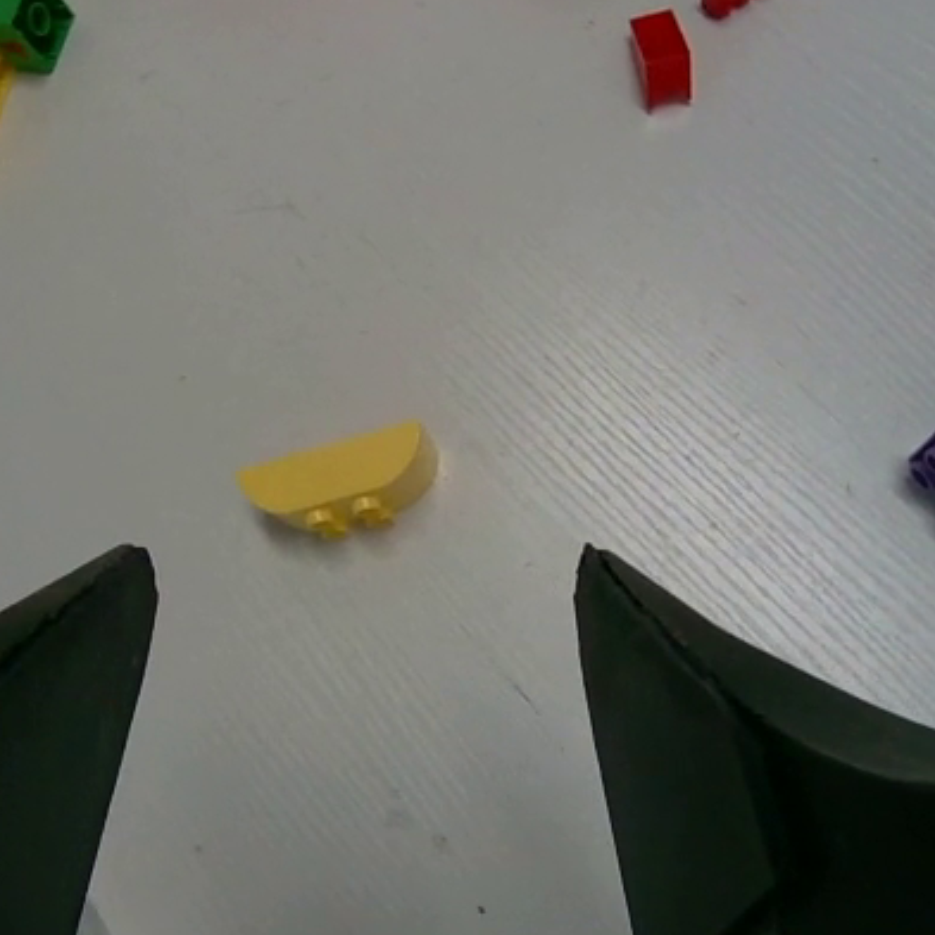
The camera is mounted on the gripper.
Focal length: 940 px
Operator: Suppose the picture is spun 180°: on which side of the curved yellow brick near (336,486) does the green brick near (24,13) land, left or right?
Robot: right
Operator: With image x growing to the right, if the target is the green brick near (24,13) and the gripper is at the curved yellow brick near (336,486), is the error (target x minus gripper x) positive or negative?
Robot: negative
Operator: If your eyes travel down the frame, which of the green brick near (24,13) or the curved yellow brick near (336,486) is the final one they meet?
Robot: the curved yellow brick
